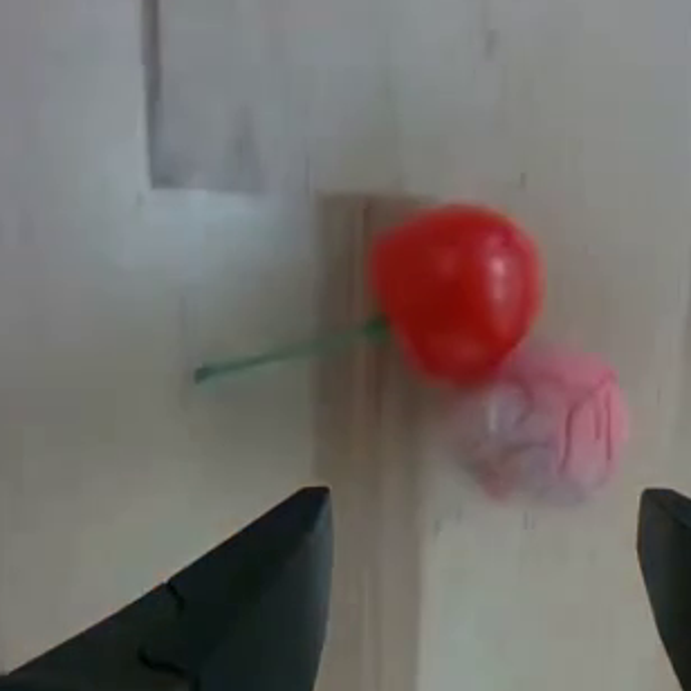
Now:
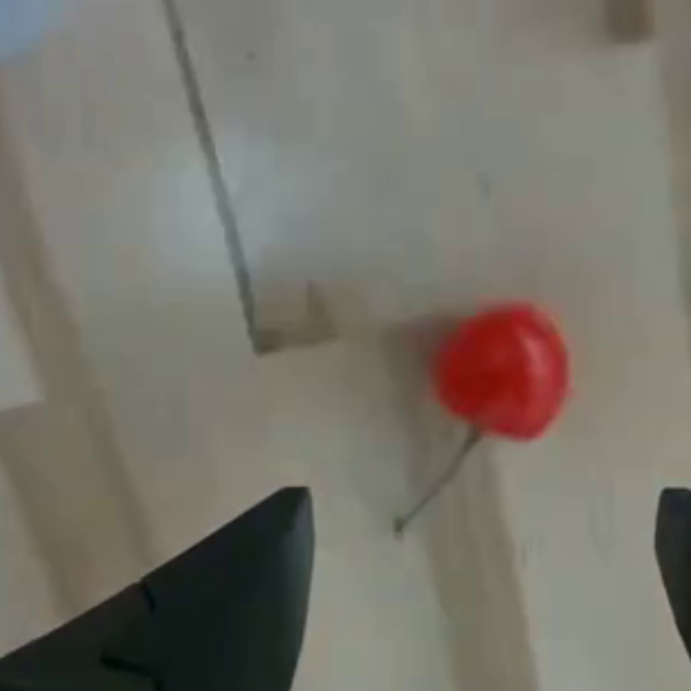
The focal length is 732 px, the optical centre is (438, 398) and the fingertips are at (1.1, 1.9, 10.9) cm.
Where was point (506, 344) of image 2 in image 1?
[469, 256]
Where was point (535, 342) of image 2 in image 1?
[504, 261]
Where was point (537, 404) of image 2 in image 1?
[490, 337]
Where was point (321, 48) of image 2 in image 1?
out of view
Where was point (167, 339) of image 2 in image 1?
[31, 139]
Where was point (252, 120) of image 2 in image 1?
out of view
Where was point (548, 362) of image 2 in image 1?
[516, 288]
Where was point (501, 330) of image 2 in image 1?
[467, 238]
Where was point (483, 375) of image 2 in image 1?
[434, 285]
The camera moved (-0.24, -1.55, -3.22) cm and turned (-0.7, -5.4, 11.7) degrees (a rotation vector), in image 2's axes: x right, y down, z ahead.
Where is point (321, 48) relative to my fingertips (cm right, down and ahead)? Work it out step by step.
Same point in image 1: out of view, so can't triangulate
Estimated depth ≈ 13.2 cm
Right of the camera = (x - centre x) · depth / focal length = (321 - 438) · 13.2 / 732 = -2.1 cm
Down from the camera = (y - centre y) · depth / focal length = (48 - 398) · 13.2 / 732 = -6.3 cm
From the fingertips = (right, down, depth) - fingertips = (-2.1, -6.3, 13.2) - (1.1, 1.9, 10.9) = (-3.2, -8.2, 2.3) cm
Would closing now pinch that exact spot? no
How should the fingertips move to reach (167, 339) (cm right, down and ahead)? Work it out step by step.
Same point in image 1: (31, 139)
Lens distortion: small
With the camera's turn undone = (31, 139) rotated by (0.7, 5.4, -11.7) degrees = (73, 219)
Parallax in y = 219 - 339 = -120 px
Pixels from centre = 219 - 398 = -179 px
Depth = (focal length · move down - pixels from centre · move ahead) / parallax = (732 · (-1.55) - (-179) · (-3.22)) / (-120) = (-1134.6 - 576.38) / (-120) = -1710.98 / (-120) = 14.3 cm
Right of the camera = (x - centre x) · depth / focal length = (167 - 438) · 14.3 / 732 = -5.3 cm
Down from the camera = (y - centre y) · depth / focal length = (339 - 398) · 14.3 / 732 = -1.2 cm
From the fingertips = (right, down, depth) - fingertips = (-5.3, -1.2, 14.3) - (1.1, 1.9, 10.9) = (-6.4, -3.1, 3.4) cm
Would closing now pinch that exact spot? no
